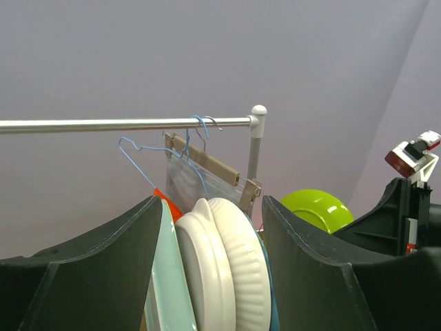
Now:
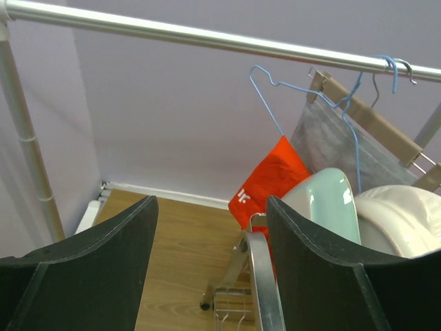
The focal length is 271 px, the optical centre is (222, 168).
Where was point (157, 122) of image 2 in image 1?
[43, 205]
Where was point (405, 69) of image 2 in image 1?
[211, 121]
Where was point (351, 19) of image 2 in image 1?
[187, 92]
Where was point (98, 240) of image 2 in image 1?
on the gripper
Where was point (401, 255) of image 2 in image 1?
[194, 242]
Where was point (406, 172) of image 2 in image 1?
[236, 192]
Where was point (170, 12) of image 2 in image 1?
[34, 108]
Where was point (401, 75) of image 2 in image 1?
[210, 126]
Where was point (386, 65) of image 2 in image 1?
[196, 121]
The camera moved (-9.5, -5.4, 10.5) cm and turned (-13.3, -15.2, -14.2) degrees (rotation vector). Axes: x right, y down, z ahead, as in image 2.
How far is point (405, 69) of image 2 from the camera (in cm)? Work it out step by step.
Match in image 1: (211, 121)
Lens distortion: small
Corrected for the turn = (211, 121) rotated by (13.3, 15.2, 14.2) degrees = (307, 58)
Shift in x = 307 − 405 = -98 px
Pixels from centre = 307 − 222 = 85 px
Depth = (focal length × move right − pixels from centre × move ahead) ÷ shift = (271 × (-9.5) − 85 × 10.5) ÷ (-98) = (-2574.5 − 892.5) ÷ (-98) = -3467 ÷ (-98) = 35.4 cm
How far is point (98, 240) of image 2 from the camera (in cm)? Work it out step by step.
Match in image 1: it moves with the camera, so can't triangulate
Estimated depth ≈ 8.7 cm
